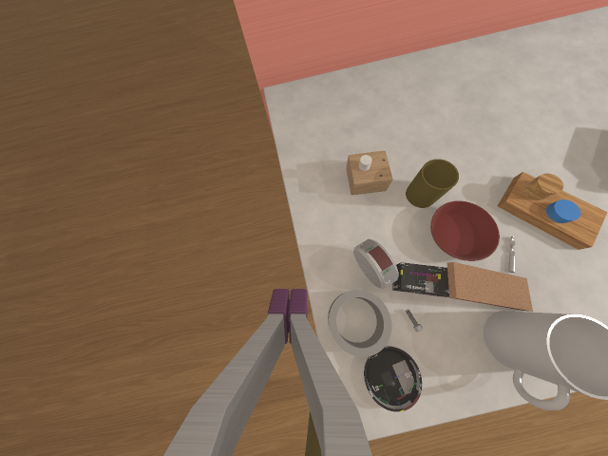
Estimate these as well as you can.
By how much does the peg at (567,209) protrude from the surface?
around 1.6 centimetres

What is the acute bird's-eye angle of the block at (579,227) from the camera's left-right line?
around 38 deg

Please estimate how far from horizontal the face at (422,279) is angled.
around 0 deg

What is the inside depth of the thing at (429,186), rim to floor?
around 7.4 centimetres

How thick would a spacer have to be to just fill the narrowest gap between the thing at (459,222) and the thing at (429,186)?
around 1.3 centimetres

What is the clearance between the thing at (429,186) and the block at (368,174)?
around 4.0 centimetres

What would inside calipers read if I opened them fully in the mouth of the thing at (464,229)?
around 11.4 centimetres

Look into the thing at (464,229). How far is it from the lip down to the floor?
around 2.6 centimetres

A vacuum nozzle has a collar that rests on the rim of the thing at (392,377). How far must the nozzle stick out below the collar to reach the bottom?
around 1.4 centimetres

